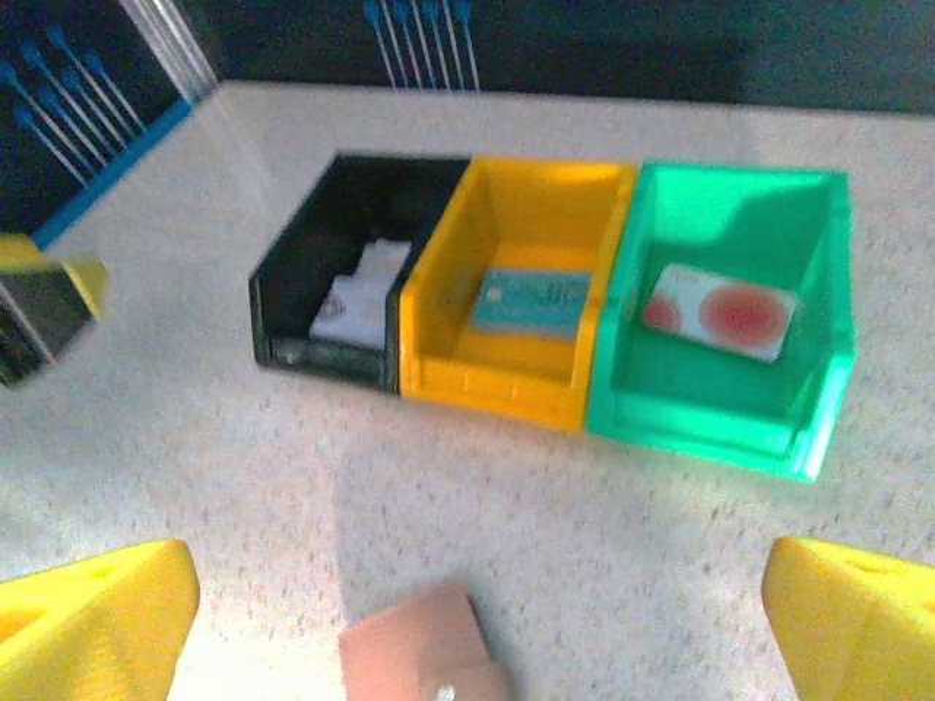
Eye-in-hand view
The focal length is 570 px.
**If the gripper's lateral error is its position minus the teal card seen at [533, 303]'s, with leftward positive in the camera view, is that error positive or negative?**
Positive

**Nudge the red-spotted card seen at [723, 313] a little leftward in the picture: are the teal card seen at [533, 303] and the red-spotted card seen at [723, 313] then closer together or further apart?**
Closer together

**Suppose the image is cut down the middle and the two halves trade places. Would the red-spotted card seen at [723, 313] then sit in the left-hand half?**
Yes

**Which side of the frame should the arm head for if it wants to touch the green bin seen at [701, 431]: left or right?**
Right

**From the viewpoint of someone looking back toward the camera, is the green bin seen at [701, 431] on their left or right?**
Left

